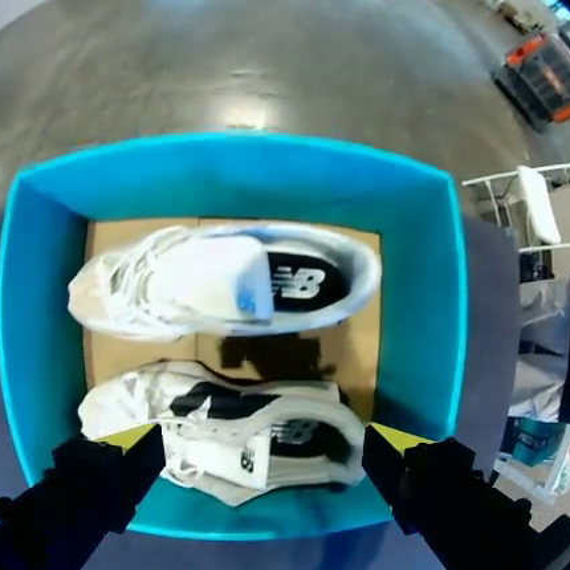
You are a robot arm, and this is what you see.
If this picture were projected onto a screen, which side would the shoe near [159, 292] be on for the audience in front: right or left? left
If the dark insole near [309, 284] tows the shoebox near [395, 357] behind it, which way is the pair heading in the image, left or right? left
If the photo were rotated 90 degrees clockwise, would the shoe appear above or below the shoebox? above
